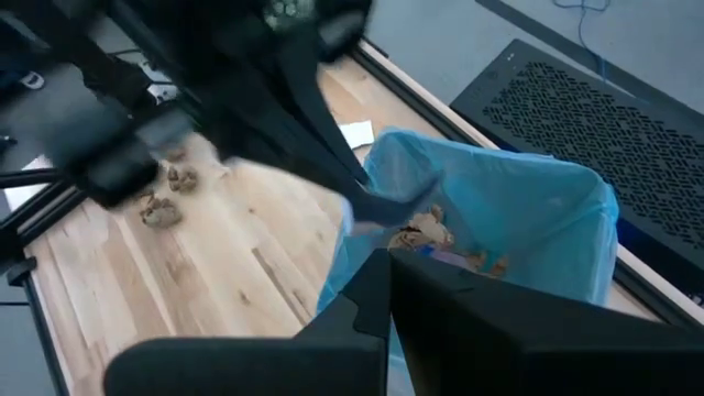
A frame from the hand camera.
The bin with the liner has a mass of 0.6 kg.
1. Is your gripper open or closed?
The gripper looks open, with a gap between its fingers.
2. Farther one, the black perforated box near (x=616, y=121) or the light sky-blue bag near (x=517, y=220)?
black perforated box
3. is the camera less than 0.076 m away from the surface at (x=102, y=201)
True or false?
False
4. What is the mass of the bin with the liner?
The bin with the liner has a mass of 0.6 kg.
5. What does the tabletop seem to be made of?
It seems to be made of wood.
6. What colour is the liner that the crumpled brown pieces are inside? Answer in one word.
Blue
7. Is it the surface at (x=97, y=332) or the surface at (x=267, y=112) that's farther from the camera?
surface at (x=97, y=332)
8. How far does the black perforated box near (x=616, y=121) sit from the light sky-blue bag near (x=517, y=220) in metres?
0.563
